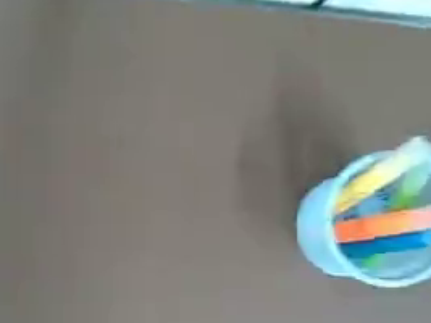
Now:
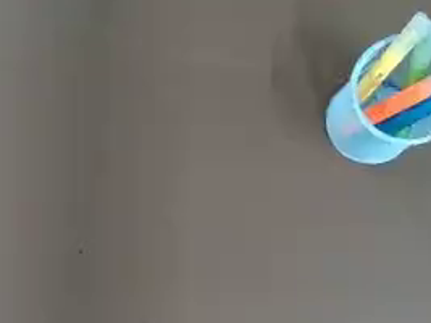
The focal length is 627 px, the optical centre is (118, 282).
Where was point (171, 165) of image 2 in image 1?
[113, 252]
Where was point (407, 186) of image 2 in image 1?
[381, 306]
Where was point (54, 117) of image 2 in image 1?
out of view
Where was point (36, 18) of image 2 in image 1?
out of view
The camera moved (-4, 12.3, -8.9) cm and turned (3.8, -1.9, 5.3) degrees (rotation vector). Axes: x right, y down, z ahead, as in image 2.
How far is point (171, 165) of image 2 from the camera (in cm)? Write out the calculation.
Match in image 1: (113, 252)
Lens distortion: small
Without the rotation = (113, 252) rotated by (-3.8, 1.9, -5.3) degrees = (133, 293)
Parallax in y = 293 - 165 = 128 px
Pixels from centre = 293 - 282 = 11 px
Depth = (focal length · move down - pixels from centre · move ahead) / parallax = (627 · 12.3 - 11 · (-8.9)) / 128 = (7712.1 - (-97.9)) / 128 = 7810 / 128 = 61.0 cm
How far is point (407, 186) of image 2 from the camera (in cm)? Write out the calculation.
Match in image 1: (381, 306)
Lens distortion: small
Without the rotation = (381, 306) rotated by (-3.8, 1.9, -5.3) degrees = (410, 323)
Parallax in y = 323 - 186 = 137 px
Pixels from centre = 323 - 282 = 41 px
Depth = (focal length · move down - pixels from centre · move ahead) / parallax = (627 · 12.3 - 41 · (-8.9)) / 137 = (7712.1 - (-364.9)) / 137 = 8077 / 137 = 59.0 cm
